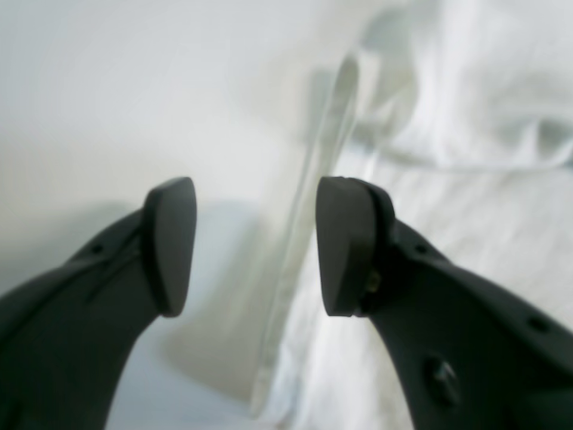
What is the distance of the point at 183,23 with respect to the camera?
16.3 cm

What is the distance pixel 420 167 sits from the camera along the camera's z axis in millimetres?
145

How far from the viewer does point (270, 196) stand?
0.145 m

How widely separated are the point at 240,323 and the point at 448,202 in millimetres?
103

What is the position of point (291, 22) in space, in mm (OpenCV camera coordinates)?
(2, -94, 159)

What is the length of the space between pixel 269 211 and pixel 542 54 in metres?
0.141

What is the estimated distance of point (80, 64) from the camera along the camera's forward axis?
0.531 ft

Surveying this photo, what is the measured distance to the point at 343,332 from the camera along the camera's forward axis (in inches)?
5.27

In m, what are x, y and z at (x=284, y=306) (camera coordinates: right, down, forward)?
(-0.001, 0.039, 0.137)

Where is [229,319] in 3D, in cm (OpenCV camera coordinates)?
(-2.5, 4.5, 13.7)

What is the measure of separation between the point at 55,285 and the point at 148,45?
0.145 meters

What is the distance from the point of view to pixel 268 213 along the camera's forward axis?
144mm

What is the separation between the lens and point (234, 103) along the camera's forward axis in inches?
6.03

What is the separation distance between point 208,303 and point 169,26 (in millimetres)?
140

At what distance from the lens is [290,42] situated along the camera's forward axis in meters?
0.157

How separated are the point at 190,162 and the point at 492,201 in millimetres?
133

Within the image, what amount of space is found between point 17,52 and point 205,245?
0.151 metres

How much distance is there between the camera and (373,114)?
148 millimetres
